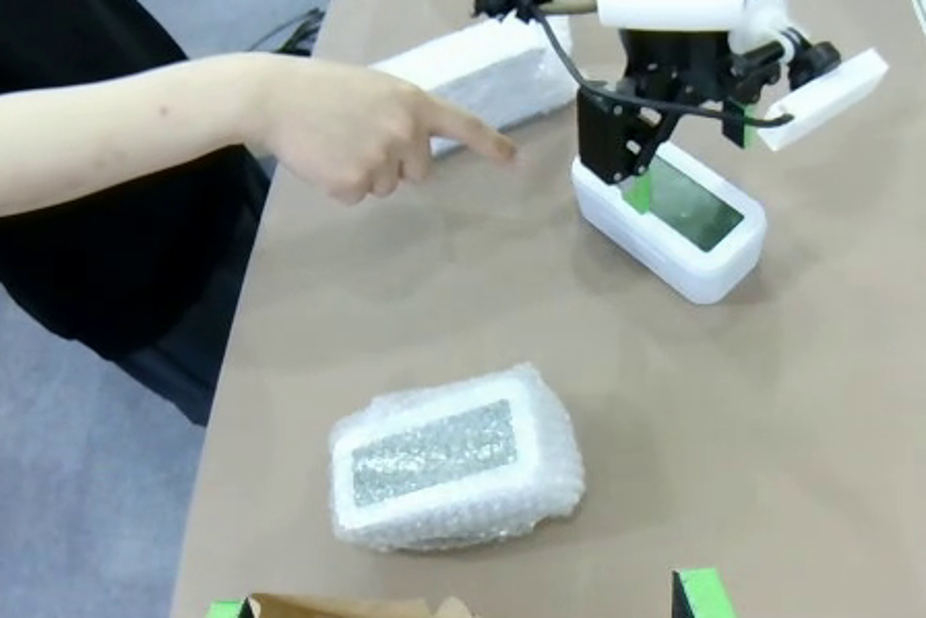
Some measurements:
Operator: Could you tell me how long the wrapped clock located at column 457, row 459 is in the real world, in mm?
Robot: 152 mm.
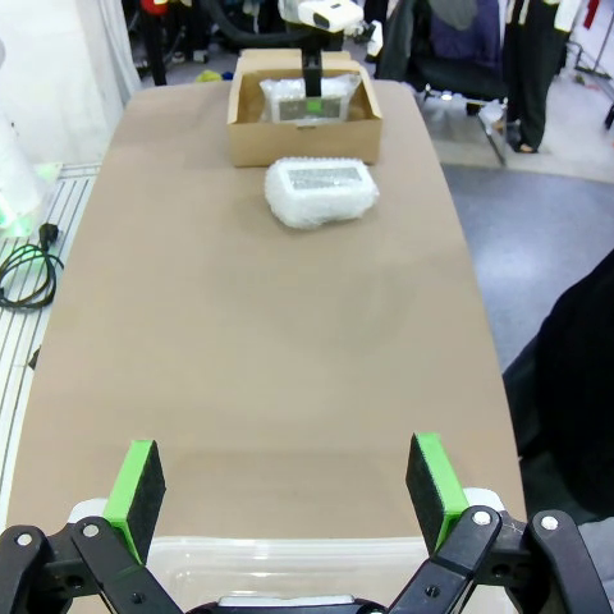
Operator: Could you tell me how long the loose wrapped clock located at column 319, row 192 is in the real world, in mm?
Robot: 160 mm.
